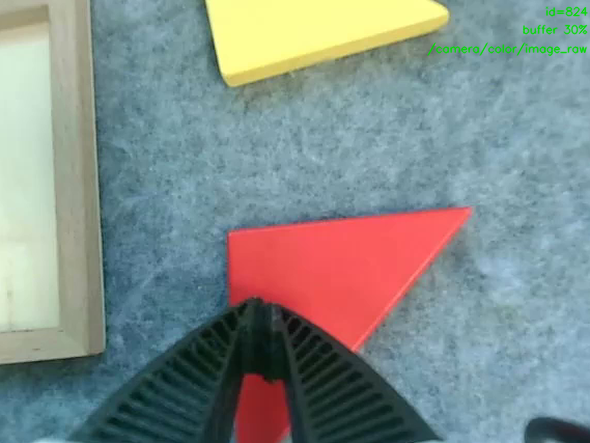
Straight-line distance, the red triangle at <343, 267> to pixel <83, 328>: 8 centimetres.
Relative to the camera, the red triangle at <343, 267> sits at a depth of 13 centimetres.
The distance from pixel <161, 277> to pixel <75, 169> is 4 centimetres.
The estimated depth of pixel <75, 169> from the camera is 14 centimetres.
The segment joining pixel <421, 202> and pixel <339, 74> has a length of 5 centimetres.
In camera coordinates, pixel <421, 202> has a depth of 14 centimetres.
